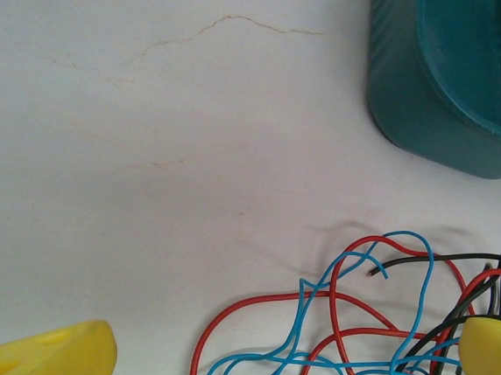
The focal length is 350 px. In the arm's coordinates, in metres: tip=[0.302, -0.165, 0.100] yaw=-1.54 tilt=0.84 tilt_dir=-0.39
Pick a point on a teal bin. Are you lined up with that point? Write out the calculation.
Teal bin: at (464, 86)
Where the gripper would land if lowered straight down: (216, 328)
Gap right in the image ≈ 0.198 m
Gap up in the image ≈ 0.187 m
Image right, in the arm's axes = (cos(yaw), sin(yaw)) = (cos(-1.54), sin(-1.54)) = (0.031, -1.000)
Image up, in the arm's axes = (-sin(yaw), cos(yaw)) = (1.000, 0.031)
Move = gap right × image right + gap up × image up = 0.198 × (0.031, -1.000) + 0.187 × (1.000, 0.031) = (0.193, -0.192) m
Goal = tip + move = (0.302, -0.165) + (0.193, -0.192) = (0.495, -0.357) m
Length of the move = √(0.193² + (-0.192)²) = 0.272 m
Lined up (within 0.02 m)? 0.272 ≥ 0.02, so no
